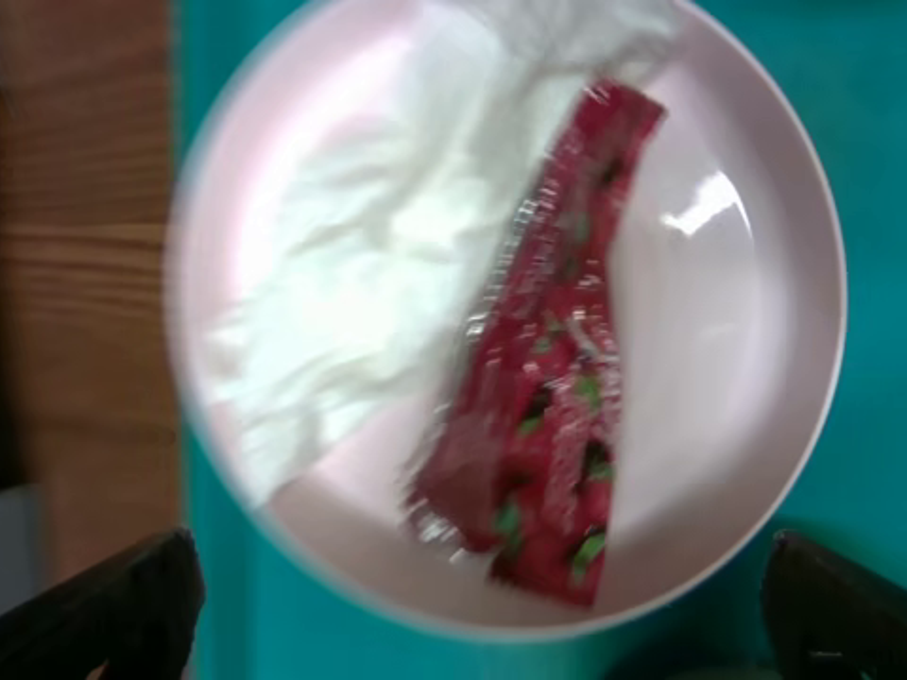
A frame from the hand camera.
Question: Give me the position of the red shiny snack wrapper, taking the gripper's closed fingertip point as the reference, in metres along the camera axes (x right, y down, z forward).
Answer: [0.018, -0.044, 0.071]

